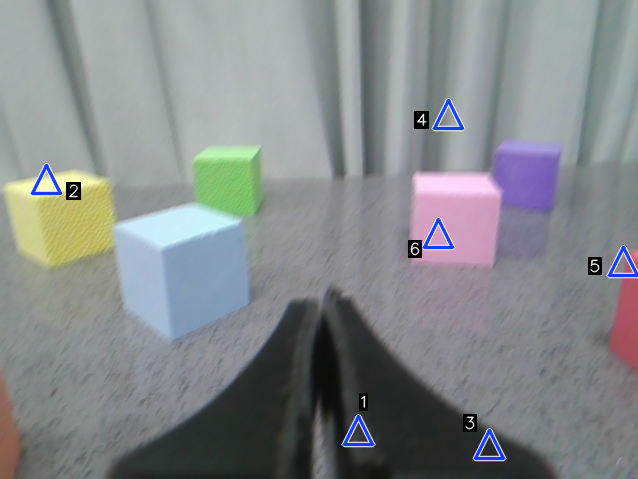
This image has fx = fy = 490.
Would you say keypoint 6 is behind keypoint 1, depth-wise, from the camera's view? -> yes
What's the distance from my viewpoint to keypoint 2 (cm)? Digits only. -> 43
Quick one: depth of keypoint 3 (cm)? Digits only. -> 6
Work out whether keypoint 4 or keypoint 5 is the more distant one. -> keypoint 4
